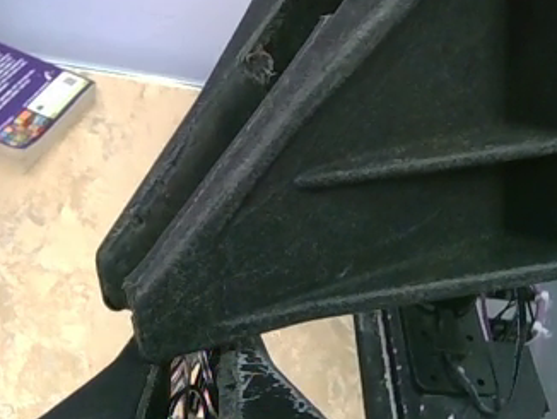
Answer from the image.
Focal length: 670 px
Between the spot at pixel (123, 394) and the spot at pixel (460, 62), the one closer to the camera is the spot at pixel (123, 394).
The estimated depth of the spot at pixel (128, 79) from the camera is 696mm.
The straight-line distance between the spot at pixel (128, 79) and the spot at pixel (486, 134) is 621mm.
